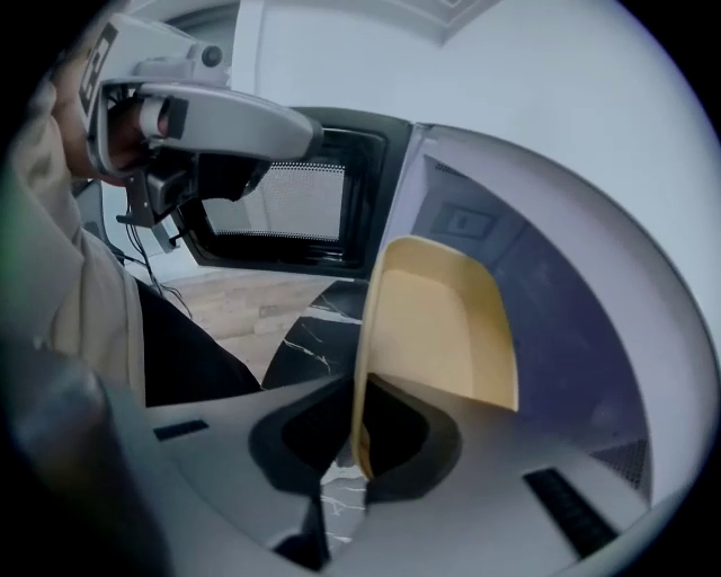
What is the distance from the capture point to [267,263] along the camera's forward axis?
265mm

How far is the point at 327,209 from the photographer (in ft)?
0.694

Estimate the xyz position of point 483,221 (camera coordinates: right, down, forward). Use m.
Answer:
(0.202, -0.109, 0.234)

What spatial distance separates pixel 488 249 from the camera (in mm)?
279

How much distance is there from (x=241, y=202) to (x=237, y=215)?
0.027m

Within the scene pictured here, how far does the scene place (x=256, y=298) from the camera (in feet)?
3.283

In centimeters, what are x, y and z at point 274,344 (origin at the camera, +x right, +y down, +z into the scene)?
(-49.1, 32.2, 87.3)

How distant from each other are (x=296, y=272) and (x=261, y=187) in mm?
144

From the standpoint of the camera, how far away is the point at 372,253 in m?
0.253

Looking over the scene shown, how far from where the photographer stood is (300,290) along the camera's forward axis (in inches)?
42.20

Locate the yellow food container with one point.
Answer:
[442, 326]

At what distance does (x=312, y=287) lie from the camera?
1095 mm

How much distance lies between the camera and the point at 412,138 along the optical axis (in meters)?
0.131

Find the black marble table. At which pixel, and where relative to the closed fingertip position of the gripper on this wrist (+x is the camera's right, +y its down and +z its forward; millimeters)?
(301, 338), offset (-80, 22, 128)

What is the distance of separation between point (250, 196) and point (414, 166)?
20.9cm

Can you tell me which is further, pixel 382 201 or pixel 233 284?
pixel 233 284

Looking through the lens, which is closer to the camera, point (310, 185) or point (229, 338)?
point (310, 185)

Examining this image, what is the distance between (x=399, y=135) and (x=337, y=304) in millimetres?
244

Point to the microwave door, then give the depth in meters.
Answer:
(294, 196), 0.196 meters

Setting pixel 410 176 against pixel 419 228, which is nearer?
pixel 410 176
